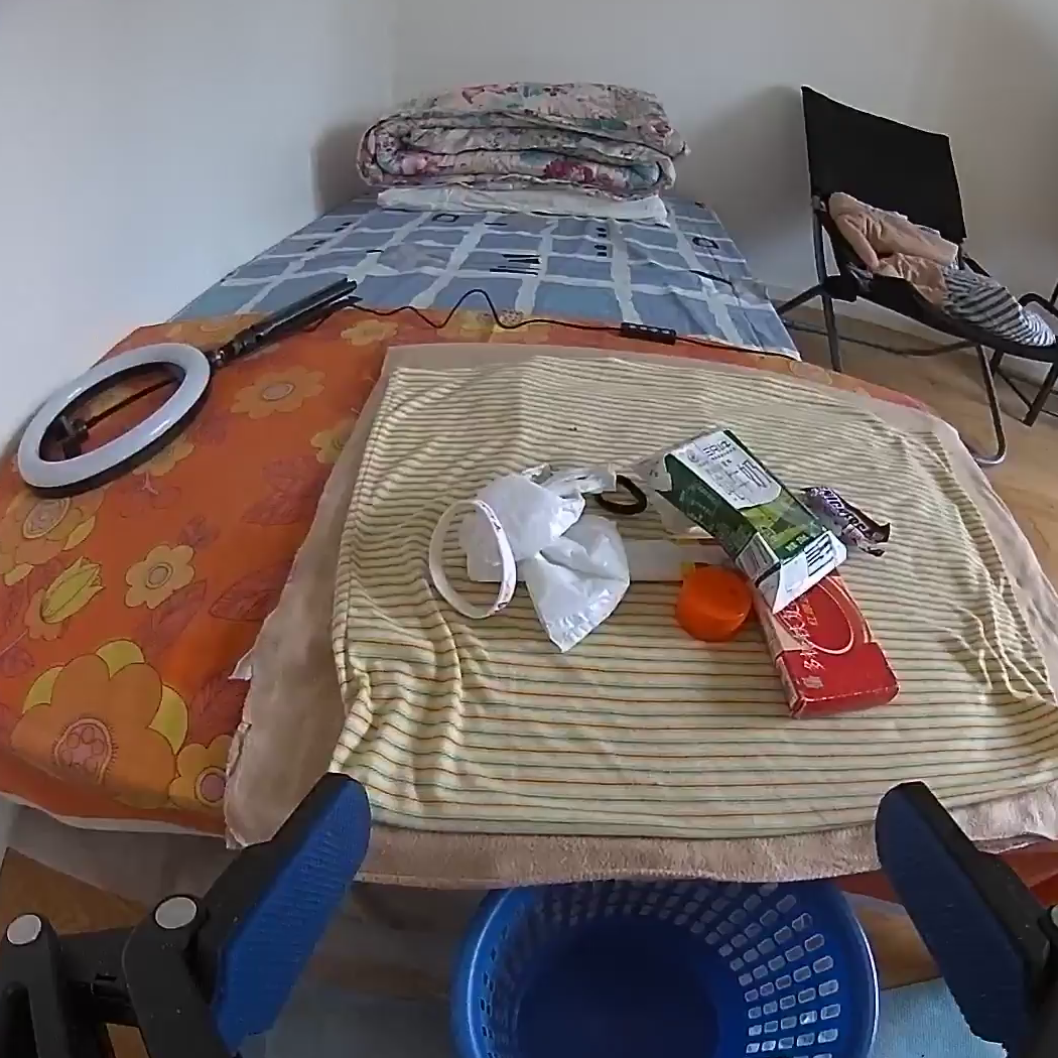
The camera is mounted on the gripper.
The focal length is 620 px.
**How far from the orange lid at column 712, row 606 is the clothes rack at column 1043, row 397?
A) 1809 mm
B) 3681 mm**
A

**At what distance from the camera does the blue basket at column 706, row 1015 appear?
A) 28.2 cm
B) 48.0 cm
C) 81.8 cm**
B

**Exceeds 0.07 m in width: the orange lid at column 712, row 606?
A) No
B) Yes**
A

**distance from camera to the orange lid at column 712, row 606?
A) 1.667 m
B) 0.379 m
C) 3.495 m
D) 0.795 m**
B

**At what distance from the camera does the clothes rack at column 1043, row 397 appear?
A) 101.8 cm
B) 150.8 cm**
B

